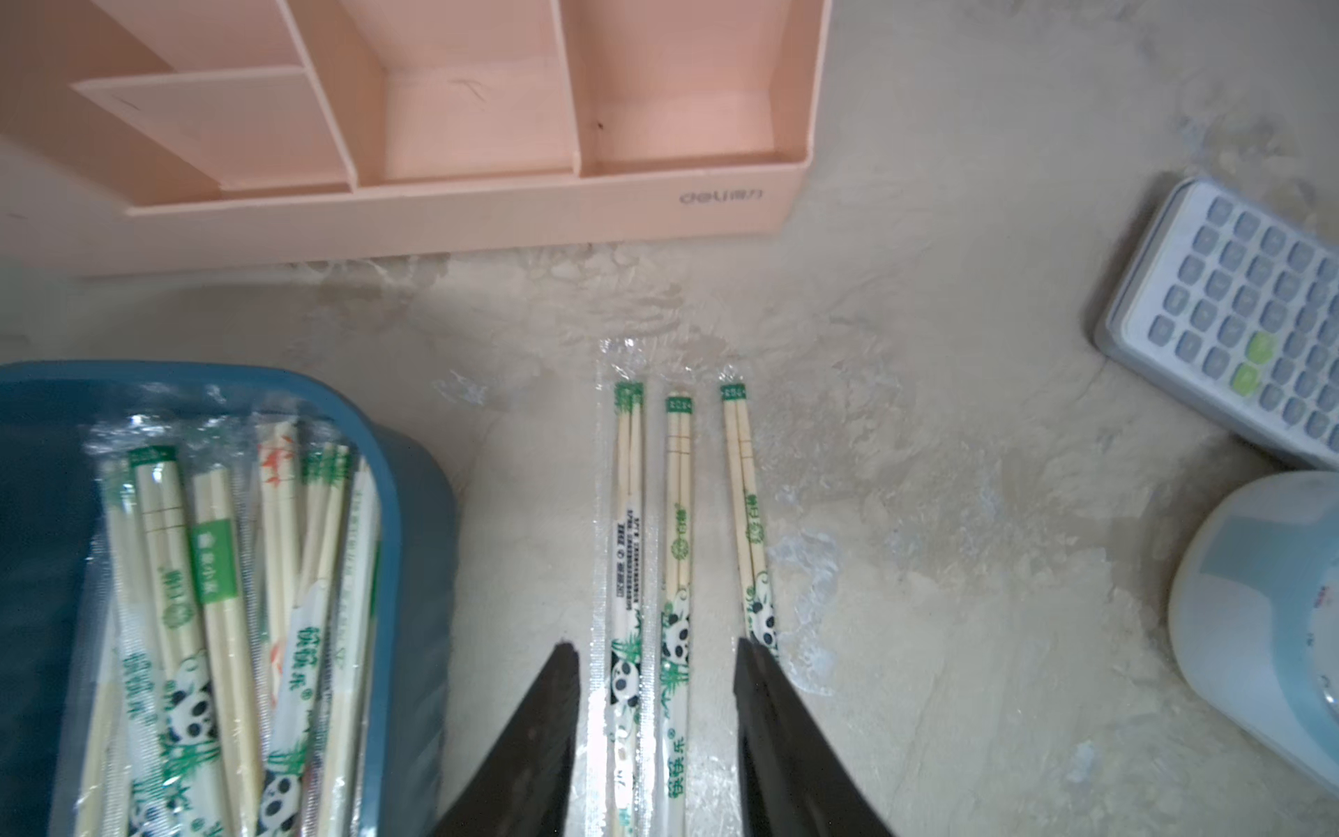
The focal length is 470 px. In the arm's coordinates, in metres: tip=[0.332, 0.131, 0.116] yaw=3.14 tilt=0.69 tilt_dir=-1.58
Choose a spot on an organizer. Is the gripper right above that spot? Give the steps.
Organizer: pixel (239, 132)
Spot straight below the gripper: (661, 608)
Offset right in the picture ≈ -0.159 m
Offset up in the picture ≈ 0.162 m
Picture right, in the arm's axes = (cos(yaw), sin(yaw)) = (cos(3.14), sin(3.14)) = (-1.000, 0.002)
Picture up, in the arm's axes = (-sin(yaw), cos(yaw)) = (-0.002, -1.000)
Move = offset right × picture right + offset up × picture up = -0.159 × (-1.000, 0.002) + 0.162 × (-0.002, -1.000) = (0.159, -0.162) m
New position = tip + move = (0.332, 0.131) + (0.159, -0.162) = (0.491, -0.031) m
Distance to move = √(0.159² + (-0.162)²) = 0.227 m
Lined up (within 0.02 m)? 0.227 ≥ 0.02, so no
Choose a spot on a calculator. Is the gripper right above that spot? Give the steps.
Calculator: pixel (1188, 341)
Spot straight below the gripper: (661, 608)
Offset right in the picture ≈ 0.211 m
Offset up in the picture ≈ 0.099 m
Picture right, in the arm's axes = (cos(yaw), sin(yaw)) = (cos(3.14), sin(3.14)) = (-1.000, 0.002)
Picture up, in the arm's axes = (-sin(yaw), cos(yaw)) = (-0.002, -1.000)
Move = offset right × picture right + offset up × picture up = 0.211 × (-1.000, 0.002) + 0.099 × (-0.002, -1.000) = (-0.211, -0.099) m
New position = tip + move = (0.332, 0.131) + (-0.211, -0.099) = (0.121, 0.032) m
Distance to move = √((-0.211)² + (-0.099)²) = 0.233 m
Lined up (within 0.02 m)? 0.233 ≥ 0.02, so no
